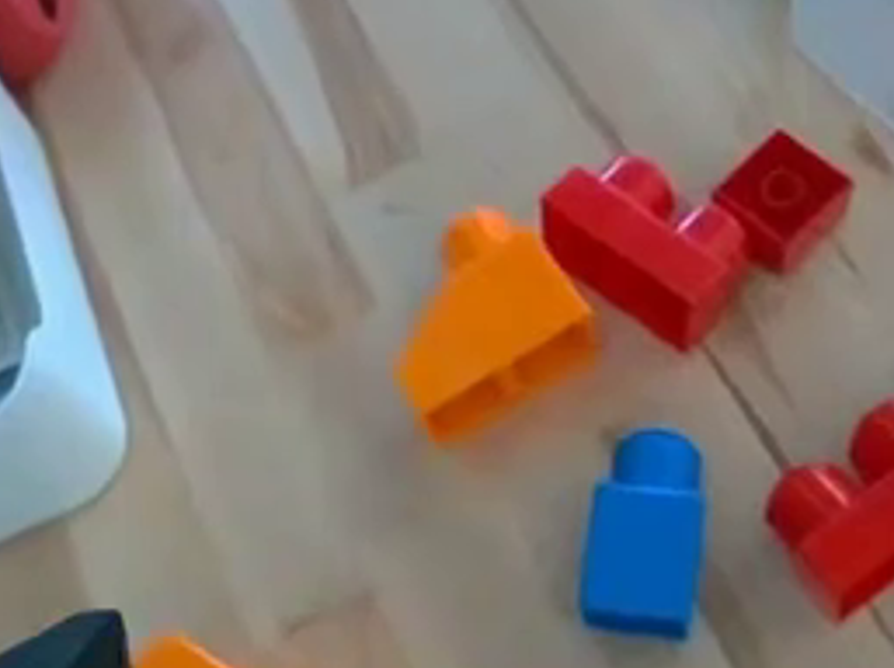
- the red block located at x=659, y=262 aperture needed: 4.2 cm
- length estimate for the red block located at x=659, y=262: 6.6 cm
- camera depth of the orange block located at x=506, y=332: 35.4 cm
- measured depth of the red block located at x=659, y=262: 35.0 cm
